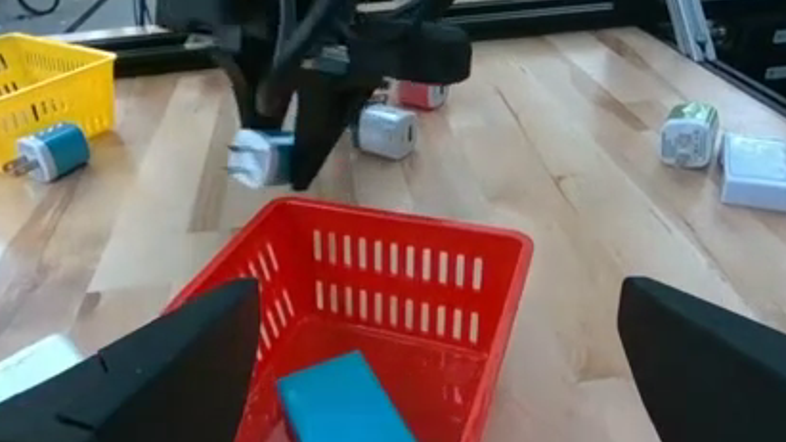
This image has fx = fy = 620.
planar fingertip move to the teal block ... 0.022 meters to the left, 0.093 meters down.
fingertip plane to the teal block ... 0.071 meters.
